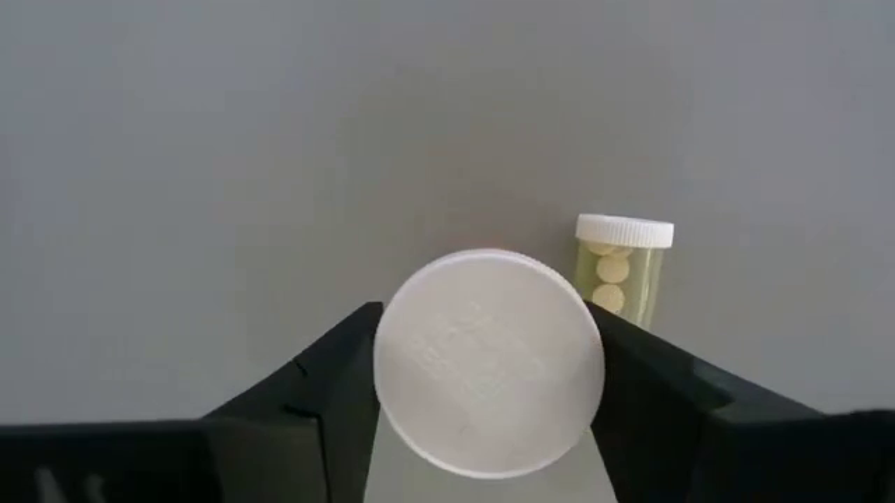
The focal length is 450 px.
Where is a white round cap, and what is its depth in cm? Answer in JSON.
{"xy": [490, 350], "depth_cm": 8.3}
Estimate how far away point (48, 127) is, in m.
0.158
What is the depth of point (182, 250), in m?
0.158
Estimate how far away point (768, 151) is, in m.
0.141
